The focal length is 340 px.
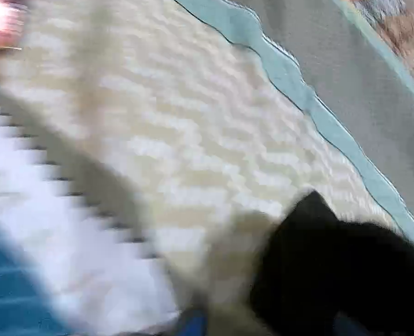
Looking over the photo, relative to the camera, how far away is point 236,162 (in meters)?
0.212

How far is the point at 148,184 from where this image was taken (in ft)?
0.508

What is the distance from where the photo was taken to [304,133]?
0.309 meters

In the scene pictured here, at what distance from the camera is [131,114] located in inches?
6.96

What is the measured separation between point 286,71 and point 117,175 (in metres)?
0.281

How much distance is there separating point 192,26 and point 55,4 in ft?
0.455

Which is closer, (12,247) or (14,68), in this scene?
(12,247)

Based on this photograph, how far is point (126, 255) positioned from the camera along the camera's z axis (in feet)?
0.403

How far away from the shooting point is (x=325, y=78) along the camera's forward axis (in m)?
0.447

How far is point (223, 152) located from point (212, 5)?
237 millimetres

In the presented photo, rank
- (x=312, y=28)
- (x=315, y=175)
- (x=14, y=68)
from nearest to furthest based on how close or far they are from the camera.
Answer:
(x=14, y=68)
(x=315, y=175)
(x=312, y=28)

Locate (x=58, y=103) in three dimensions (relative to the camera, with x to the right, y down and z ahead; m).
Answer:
(-0.073, -0.034, 0.154)

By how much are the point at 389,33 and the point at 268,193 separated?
0.814 meters

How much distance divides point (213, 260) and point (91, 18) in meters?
0.180

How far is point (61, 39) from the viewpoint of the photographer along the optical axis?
7.31 inches

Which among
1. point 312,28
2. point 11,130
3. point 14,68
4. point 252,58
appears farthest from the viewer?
point 312,28

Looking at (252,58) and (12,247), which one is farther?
(252,58)

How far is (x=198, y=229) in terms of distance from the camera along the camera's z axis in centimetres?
15.8

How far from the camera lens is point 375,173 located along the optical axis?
398mm

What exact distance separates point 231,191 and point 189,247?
0.052 metres

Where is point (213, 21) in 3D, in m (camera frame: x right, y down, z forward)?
(0.001, -0.157, 0.341)

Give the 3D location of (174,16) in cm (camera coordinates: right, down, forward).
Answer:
(-3.5, -14.2, 29.8)

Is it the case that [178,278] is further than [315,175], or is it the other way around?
[315,175]
